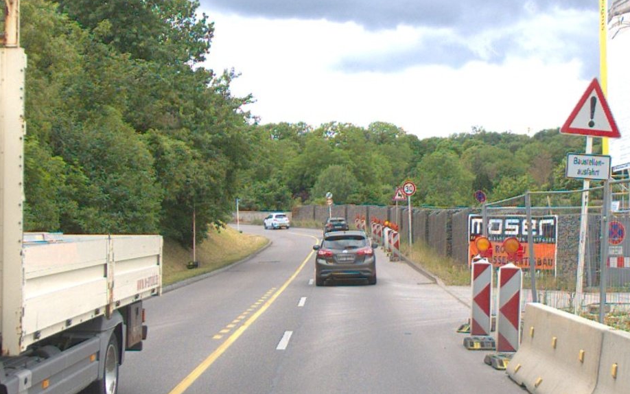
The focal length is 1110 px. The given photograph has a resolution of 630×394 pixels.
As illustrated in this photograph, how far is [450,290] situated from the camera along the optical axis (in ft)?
94.1

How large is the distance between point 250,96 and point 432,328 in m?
31.2

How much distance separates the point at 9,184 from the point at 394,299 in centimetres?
2053

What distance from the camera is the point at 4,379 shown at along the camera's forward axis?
652 cm

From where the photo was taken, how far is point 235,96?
161ft

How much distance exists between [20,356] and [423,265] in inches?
1313

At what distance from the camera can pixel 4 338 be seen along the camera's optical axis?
639 cm

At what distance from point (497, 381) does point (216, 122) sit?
33.9 m

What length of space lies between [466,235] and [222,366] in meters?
21.2

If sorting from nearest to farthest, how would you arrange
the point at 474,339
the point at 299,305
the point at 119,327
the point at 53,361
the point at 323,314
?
the point at 53,361 < the point at 119,327 < the point at 474,339 < the point at 323,314 < the point at 299,305

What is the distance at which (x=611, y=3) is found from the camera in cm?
3218

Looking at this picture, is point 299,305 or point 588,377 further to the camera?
point 299,305

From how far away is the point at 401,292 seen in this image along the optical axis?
28267mm

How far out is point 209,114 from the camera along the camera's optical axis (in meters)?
45.6

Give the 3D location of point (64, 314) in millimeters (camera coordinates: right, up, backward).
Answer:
(-1640, -735, -7235)

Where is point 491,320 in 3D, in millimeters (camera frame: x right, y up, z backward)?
(2574, -1711, -16068)

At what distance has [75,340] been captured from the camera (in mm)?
8588

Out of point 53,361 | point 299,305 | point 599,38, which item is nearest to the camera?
point 53,361

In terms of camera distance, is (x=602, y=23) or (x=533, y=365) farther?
(x=602, y=23)

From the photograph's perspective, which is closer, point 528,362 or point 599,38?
point 528,362

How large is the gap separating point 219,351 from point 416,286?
16177mm

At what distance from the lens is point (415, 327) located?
1878cm

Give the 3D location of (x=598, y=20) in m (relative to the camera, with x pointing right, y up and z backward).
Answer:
(8.39, 4.97, -32.90)
